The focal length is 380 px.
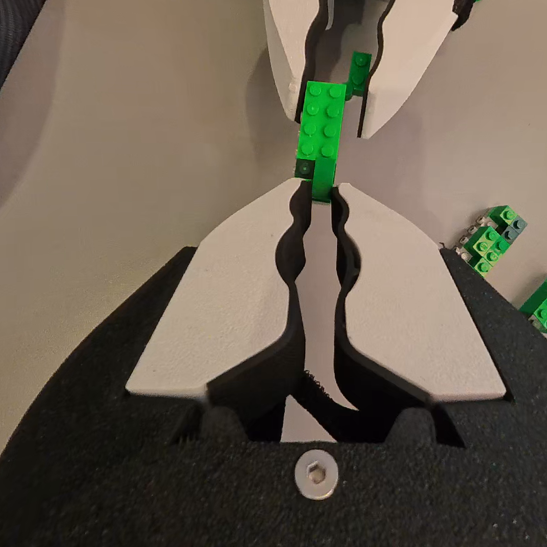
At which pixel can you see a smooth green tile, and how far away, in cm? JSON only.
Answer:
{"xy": [323, 178], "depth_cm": 14.0}

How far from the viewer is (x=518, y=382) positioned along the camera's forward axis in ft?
0.209

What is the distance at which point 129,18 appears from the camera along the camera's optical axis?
0.634 ft

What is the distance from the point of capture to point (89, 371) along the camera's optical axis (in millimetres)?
74

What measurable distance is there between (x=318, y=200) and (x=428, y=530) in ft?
0.364

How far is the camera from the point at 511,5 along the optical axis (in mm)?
197

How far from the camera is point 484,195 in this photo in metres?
0.205

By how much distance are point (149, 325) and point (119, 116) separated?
0.520 feet

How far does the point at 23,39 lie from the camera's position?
20.1 centimetres

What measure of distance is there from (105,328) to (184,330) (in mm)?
15

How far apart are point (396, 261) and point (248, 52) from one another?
167 mm

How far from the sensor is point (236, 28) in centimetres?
19.5

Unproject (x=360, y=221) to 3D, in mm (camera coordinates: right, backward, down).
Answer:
(25, -101, -15)

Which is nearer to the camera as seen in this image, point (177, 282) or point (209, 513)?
point (209, 513)

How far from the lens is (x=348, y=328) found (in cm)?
7.5

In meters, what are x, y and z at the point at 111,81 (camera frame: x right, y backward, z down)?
(-0.084, -0.195, -0.102)
